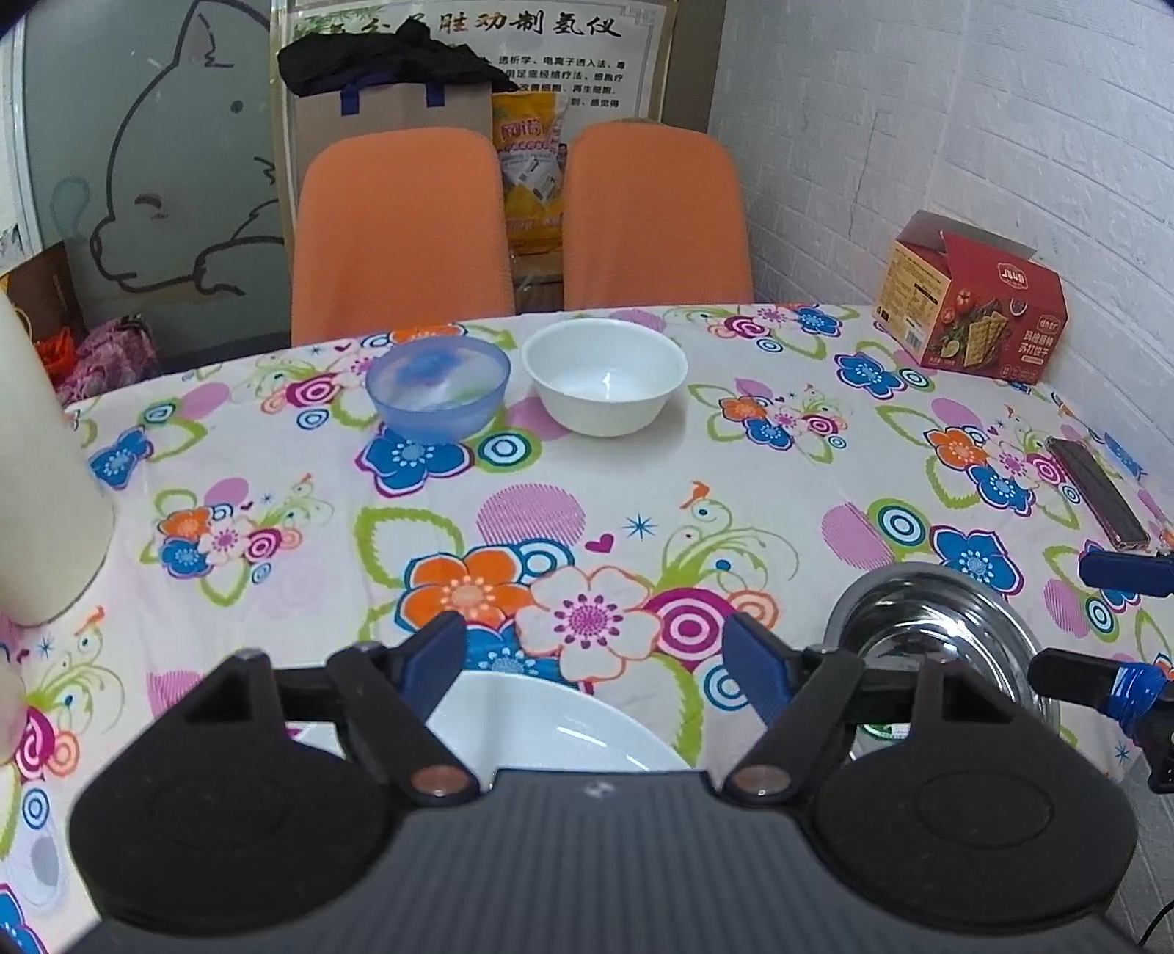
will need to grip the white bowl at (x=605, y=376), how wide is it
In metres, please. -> Somewhere near 0.108 m.
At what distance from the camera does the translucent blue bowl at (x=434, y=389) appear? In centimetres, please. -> Its depth is about 38.9 cm.
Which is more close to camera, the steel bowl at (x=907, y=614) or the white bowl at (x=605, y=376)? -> the steel bowl
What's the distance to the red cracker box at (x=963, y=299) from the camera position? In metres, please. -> Looks like 0.469 m.
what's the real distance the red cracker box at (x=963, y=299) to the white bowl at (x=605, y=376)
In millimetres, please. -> Best guess: 402 mm.
